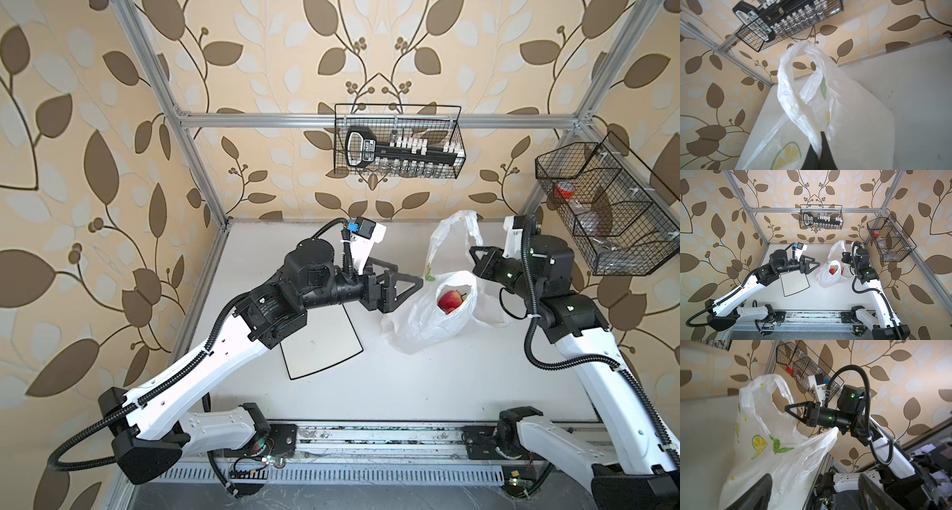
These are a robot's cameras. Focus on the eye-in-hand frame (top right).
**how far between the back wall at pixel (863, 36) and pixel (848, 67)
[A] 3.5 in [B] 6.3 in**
[B] 6.3 in

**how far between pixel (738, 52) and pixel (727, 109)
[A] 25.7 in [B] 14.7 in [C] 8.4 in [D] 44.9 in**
[B] 14.7 in

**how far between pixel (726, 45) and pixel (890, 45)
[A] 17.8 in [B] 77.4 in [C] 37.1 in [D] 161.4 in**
[C] 37.1 in

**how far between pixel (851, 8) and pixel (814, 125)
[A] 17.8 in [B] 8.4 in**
[A] 17.8 in

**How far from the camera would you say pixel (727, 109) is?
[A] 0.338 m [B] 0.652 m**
[B] 0.652 m

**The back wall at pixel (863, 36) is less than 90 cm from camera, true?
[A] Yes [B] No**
[A] Yes

